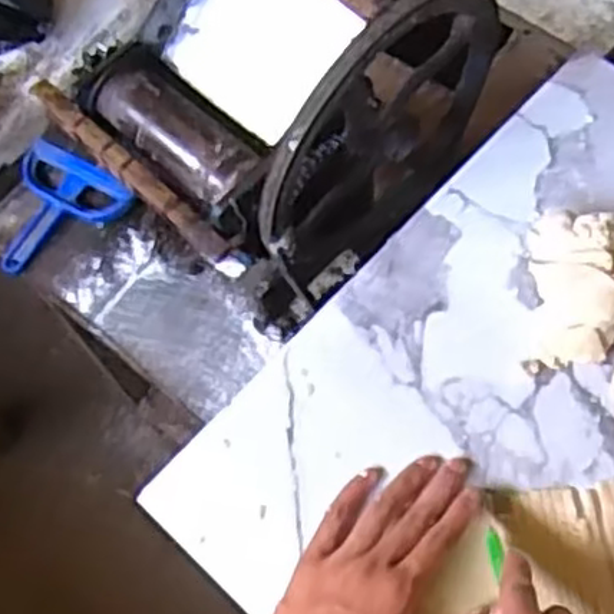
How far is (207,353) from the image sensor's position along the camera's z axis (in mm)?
908

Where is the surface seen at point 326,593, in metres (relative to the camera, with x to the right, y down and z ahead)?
(0.012, 0.170, 0.552)

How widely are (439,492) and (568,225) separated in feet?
0.671

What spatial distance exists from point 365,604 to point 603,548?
0.504 feet

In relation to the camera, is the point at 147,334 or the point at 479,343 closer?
the point at 479,343

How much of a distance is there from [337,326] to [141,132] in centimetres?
23.2

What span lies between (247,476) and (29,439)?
1.076m

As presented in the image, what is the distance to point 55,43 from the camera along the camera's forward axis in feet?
3.615

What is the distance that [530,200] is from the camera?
0.686 m

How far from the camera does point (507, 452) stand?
1.997ft

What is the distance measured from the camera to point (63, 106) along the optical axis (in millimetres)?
758

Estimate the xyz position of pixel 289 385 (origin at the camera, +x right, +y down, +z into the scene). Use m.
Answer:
(-0.012, 0.054, 0.641)

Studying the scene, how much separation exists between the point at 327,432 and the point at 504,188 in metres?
0.230

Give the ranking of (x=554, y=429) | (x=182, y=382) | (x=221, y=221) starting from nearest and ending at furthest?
(x=554, y=429) < (x=221, y=221) < (x=182, y=382)

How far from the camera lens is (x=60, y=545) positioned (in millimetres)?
1695

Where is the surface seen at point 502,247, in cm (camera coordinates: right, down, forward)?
(14.4, -4.4, 67.1)

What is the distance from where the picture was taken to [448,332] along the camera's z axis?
647 millimetres

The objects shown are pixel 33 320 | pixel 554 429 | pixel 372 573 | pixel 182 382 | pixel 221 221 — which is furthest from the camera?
pixel 33 320

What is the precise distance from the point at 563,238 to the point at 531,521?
192 millimetres

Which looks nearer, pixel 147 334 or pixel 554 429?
pixel 554 429

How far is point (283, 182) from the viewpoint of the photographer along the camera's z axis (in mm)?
638

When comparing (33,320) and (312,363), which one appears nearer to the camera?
(312,363)

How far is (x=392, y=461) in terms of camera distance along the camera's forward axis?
0.616m
